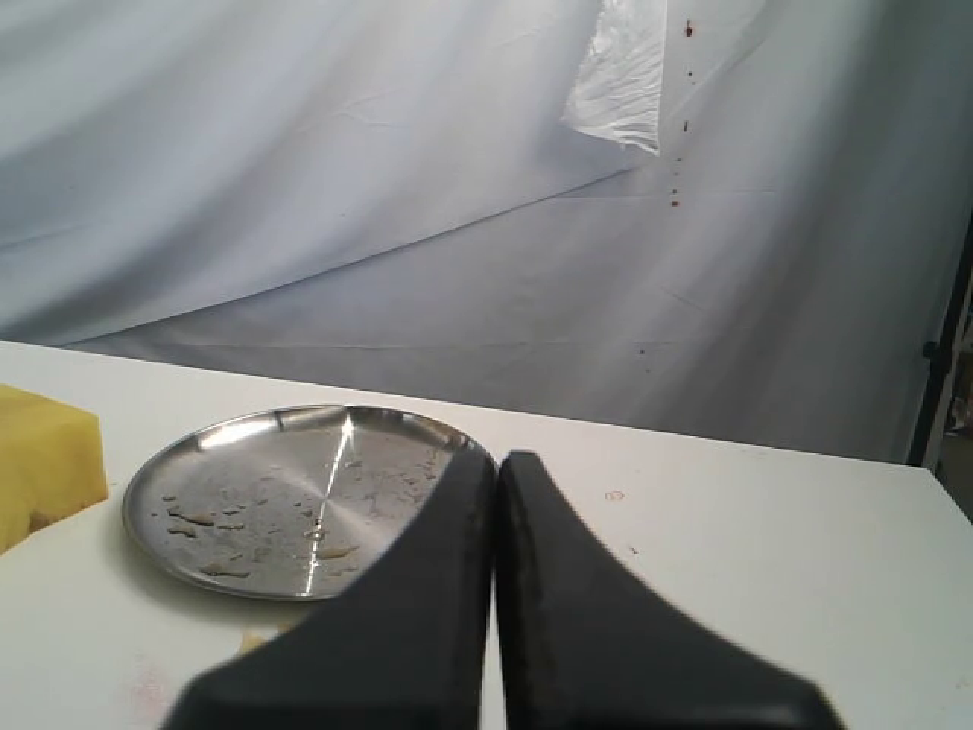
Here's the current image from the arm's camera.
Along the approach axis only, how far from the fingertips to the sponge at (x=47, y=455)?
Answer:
The sponge at (x=47, y=455): 29.7 centimetres.
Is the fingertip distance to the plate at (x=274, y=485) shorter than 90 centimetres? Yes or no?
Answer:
yes
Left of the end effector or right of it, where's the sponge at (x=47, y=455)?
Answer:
Should be left.
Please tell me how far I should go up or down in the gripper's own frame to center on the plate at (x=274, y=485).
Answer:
Move 20.2 centimetres down.
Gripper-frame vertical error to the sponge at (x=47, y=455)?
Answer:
Shift 15.0 centimetres down.
